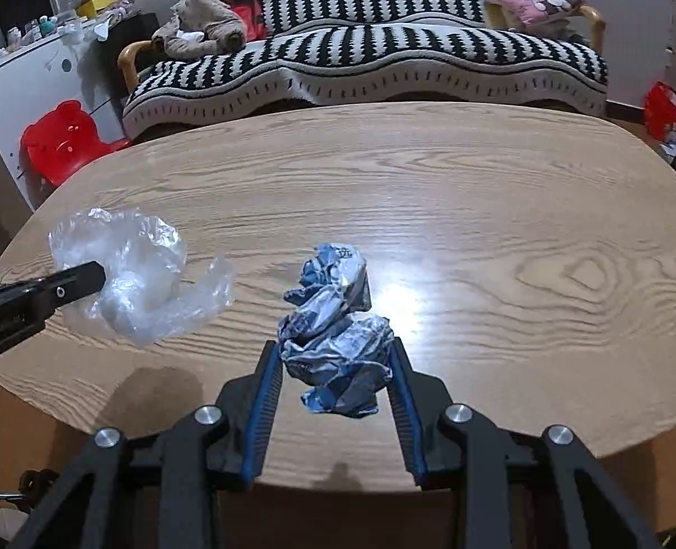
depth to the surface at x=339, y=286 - 5 inches
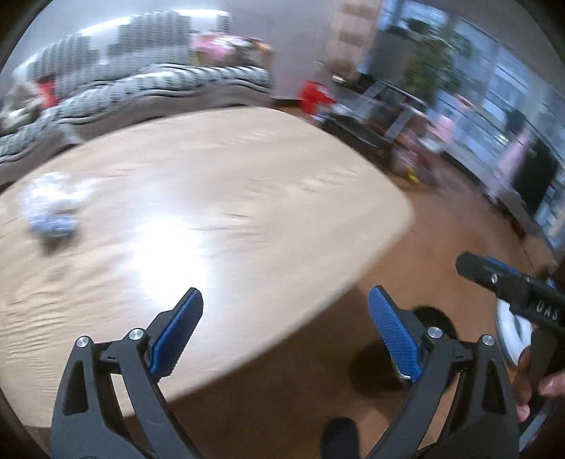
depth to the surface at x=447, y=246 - 41 inches
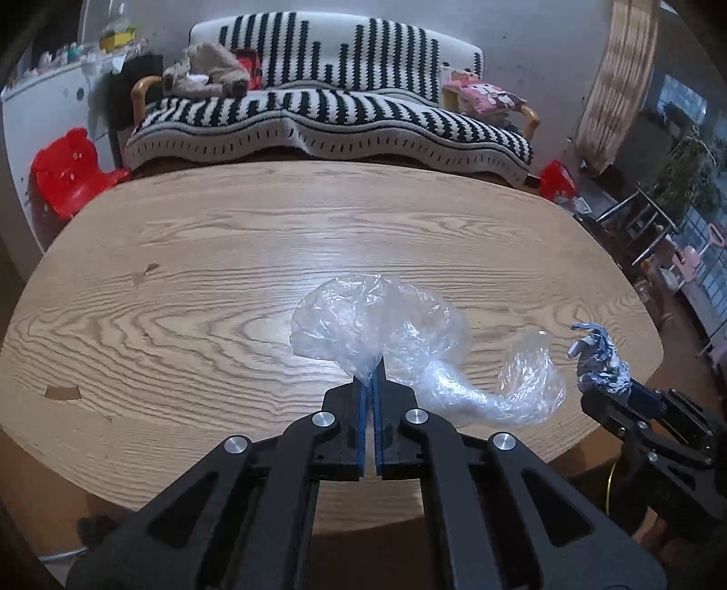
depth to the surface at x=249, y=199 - 14 inches
